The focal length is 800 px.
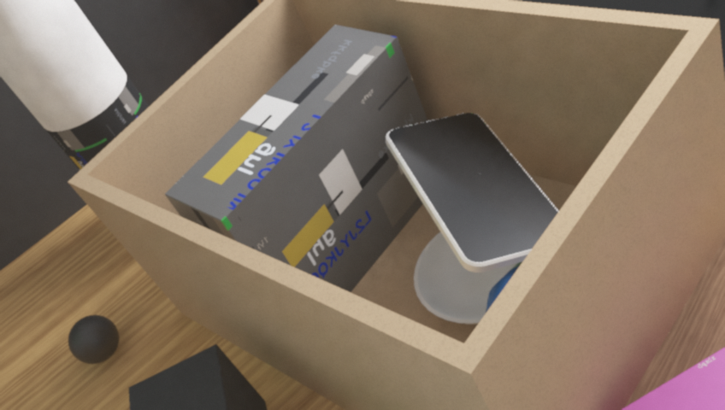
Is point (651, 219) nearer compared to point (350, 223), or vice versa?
point (651, 219)

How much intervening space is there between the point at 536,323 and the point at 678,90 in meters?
0.16

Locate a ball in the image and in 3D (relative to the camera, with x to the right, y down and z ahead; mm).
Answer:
(93, 339), at (-230, 115, 685)

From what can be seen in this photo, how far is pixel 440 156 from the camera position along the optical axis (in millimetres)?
566

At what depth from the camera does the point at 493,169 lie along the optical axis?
1.810 ft

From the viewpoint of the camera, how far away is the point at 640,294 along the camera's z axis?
18.71 inches

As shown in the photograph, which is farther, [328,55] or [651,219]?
[328,55]

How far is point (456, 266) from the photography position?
623 mm

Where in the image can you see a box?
(315, 161)

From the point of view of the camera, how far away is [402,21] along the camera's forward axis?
0.63 metres

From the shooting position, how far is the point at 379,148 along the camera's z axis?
0.63m

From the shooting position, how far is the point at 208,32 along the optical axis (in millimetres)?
906

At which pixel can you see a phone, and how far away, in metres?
(473, 190), 0.535 metres

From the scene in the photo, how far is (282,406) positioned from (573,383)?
0.813 ft

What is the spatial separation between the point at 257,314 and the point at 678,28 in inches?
12.42

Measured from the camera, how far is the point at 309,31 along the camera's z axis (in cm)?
72.3

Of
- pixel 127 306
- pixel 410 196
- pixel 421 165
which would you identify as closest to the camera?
pixel 421 165

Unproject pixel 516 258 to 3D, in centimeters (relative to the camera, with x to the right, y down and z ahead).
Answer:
(9.4, 3.2, 48.6)

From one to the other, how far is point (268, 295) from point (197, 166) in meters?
0.14

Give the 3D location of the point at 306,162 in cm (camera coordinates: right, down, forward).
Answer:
(-4.0, -3.0, 57.1)
